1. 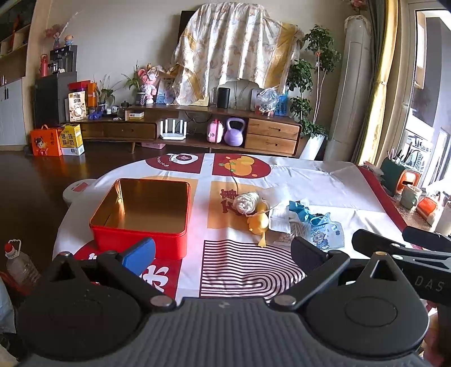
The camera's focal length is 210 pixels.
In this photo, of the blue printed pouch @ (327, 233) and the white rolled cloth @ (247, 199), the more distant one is the white rolled cloth.
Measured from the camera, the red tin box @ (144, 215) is 464 mm away.
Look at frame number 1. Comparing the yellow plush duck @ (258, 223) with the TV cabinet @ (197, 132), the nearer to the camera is the yellow plush duck.
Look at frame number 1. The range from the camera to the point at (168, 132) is 2032 mm.
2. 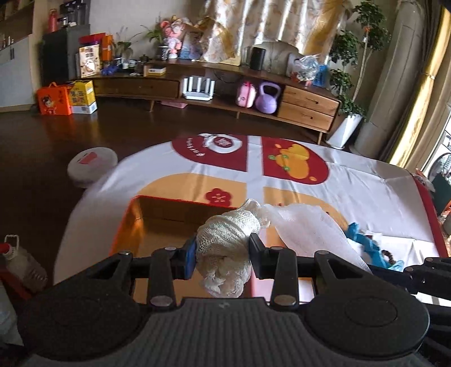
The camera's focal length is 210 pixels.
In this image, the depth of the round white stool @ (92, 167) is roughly 871 mm.
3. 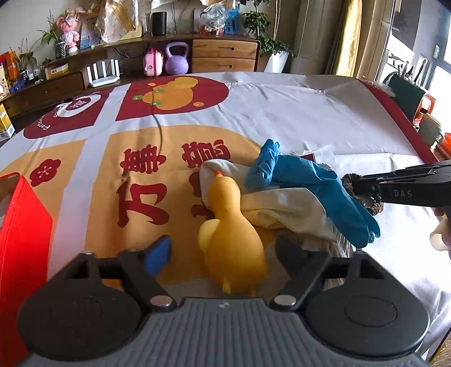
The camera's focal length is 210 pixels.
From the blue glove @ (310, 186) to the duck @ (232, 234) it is 85 mm.
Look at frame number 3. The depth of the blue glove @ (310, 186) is 176 mm.
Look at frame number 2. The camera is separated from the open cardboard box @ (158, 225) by 347 mm.
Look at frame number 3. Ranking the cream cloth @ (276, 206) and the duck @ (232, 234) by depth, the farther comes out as the cream cloth.
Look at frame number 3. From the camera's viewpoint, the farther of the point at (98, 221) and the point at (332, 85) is the point at (332, 85).
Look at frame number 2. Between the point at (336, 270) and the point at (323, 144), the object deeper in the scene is the point at (323, 144).
